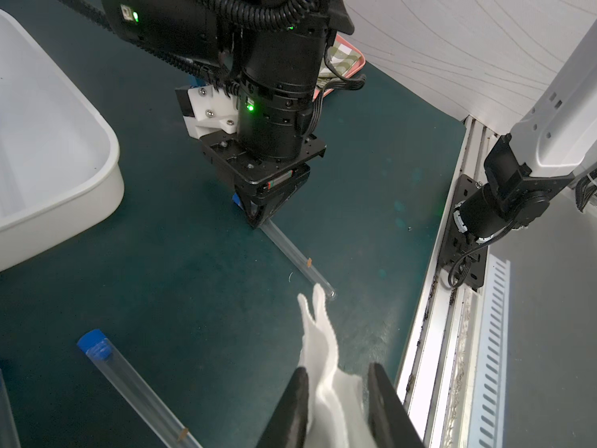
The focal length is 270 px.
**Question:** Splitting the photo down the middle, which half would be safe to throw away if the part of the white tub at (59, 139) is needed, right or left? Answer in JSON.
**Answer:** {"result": "right"}

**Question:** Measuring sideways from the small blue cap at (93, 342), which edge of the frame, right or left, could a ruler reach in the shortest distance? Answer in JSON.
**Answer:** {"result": "left"}

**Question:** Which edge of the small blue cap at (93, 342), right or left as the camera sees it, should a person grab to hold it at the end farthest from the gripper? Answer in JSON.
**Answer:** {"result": "left"}

